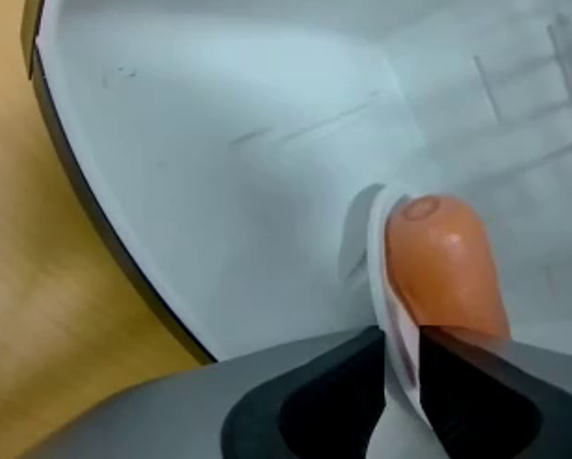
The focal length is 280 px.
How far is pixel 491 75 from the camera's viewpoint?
0.480 feet

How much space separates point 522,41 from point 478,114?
2.61 inches

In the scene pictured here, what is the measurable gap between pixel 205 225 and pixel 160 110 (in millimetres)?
35

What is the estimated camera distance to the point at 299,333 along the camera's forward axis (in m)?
0.101

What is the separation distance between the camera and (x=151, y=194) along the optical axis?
0.264 ft

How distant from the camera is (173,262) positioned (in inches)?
3.26

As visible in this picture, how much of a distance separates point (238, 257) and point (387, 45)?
192 millimetres

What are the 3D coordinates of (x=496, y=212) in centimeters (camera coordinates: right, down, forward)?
(18.0, -1.0, 19.7)

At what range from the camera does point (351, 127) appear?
14.2 cm

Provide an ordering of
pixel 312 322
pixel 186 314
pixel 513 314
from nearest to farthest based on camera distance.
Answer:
pixel 186 314, pixel 312 322, pixel 513 314

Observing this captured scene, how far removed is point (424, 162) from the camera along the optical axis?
20.6cm

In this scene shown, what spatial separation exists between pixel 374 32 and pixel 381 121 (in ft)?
0.215

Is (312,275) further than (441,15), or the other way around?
(441,15)

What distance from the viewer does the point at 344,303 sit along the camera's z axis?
0.129 meters

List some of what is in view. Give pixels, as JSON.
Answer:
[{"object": "white plate", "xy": [403, 450]}]

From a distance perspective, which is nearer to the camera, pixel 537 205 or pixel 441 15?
pixel 441 15

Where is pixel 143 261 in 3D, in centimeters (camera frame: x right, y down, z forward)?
(-3.9, 0.9, 8.1)

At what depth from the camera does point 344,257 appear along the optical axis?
5.11 inches
